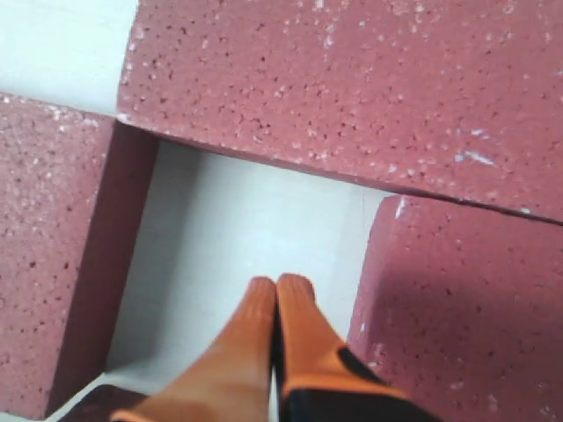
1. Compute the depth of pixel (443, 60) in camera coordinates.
155 millimeters
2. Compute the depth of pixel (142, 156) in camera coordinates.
197 millimeters
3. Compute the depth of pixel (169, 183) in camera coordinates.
214 millimeters
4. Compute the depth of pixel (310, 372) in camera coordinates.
72 millimeters
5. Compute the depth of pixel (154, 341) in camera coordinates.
213 millimeters
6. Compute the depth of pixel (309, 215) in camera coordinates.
208 millimeters
